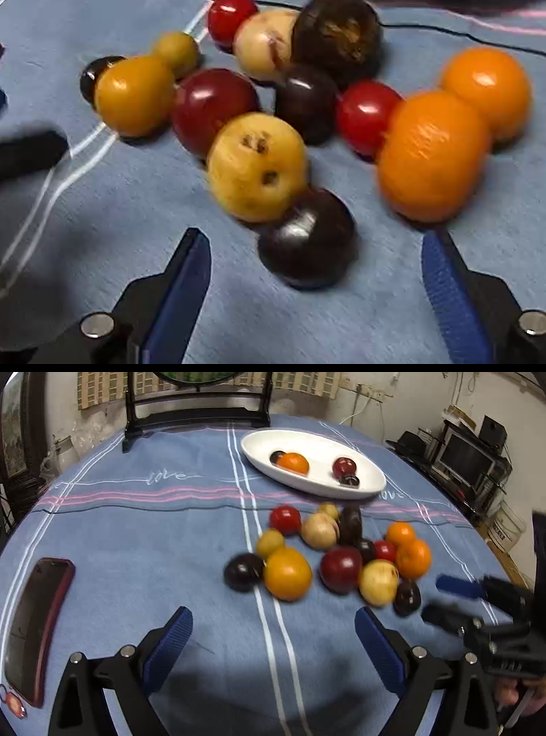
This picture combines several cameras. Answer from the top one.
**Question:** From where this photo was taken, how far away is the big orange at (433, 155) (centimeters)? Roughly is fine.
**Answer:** The camera is 13 centimeters from the big orange at (433, 155).

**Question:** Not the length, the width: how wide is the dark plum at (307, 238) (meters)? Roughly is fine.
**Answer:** Close to 0.03 meters.

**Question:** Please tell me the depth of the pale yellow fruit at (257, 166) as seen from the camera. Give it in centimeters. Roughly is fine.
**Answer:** Close to 15 centimeters.

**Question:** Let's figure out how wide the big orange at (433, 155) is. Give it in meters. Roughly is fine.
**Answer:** That'd be about 0.03 meters.

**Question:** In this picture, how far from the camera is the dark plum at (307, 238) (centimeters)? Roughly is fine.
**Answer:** 14 centimeters, roughly.

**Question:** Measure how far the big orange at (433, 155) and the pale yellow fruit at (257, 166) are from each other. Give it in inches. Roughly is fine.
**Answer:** Looks like 2 inches.

